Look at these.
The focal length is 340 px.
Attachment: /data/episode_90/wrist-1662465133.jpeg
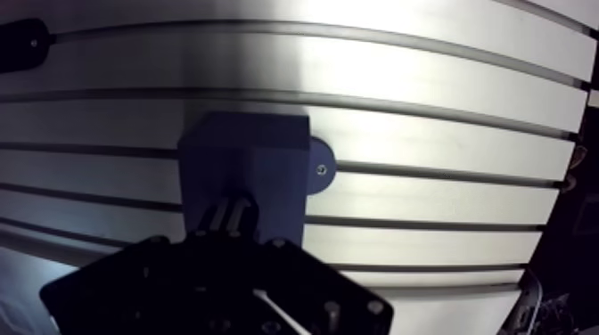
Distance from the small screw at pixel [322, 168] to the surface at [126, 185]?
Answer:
About 6.7 inches.
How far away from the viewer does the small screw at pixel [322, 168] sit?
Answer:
About 10.0 inches.
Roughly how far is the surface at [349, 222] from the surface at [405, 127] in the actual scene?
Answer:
About 3.7 inches.
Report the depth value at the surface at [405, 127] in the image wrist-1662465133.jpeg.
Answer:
About 9.6 inches.
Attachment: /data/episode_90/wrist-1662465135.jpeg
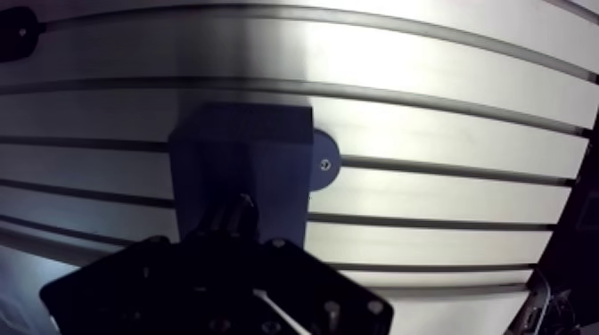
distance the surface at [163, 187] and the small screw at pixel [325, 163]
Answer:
About 5.1 inches.
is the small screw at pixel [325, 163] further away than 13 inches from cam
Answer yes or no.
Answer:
No.
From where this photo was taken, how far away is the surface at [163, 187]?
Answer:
About 10.2 inches.
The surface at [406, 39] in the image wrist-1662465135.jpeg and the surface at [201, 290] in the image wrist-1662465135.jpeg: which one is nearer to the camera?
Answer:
The surface at [201, 290] in the image wrist-1662465135.jpeg.
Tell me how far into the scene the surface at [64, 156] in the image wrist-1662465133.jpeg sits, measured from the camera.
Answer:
About 10.4 inches.
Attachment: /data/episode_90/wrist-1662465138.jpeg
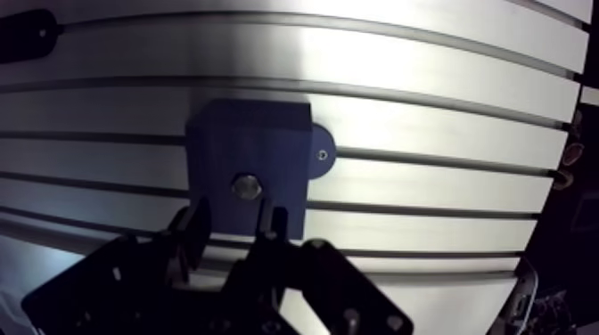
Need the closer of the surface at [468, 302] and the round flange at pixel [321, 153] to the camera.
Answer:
The round flange at pixel [321, 153].
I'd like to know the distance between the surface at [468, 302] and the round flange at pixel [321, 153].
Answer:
About 9.6 inches.
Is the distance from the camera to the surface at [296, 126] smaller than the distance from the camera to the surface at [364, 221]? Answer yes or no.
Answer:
Yes.
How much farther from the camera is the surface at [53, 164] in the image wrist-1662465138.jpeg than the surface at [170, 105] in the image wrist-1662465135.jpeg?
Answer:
2.1 inches.
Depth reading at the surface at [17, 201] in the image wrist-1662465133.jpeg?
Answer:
About 11.4 inches.
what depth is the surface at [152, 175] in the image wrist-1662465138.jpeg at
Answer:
About 11.1 inches.
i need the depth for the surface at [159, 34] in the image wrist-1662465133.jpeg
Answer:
About 8.6 inches.
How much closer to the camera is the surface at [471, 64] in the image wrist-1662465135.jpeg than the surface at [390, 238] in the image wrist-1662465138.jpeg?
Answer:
3.9 inches.
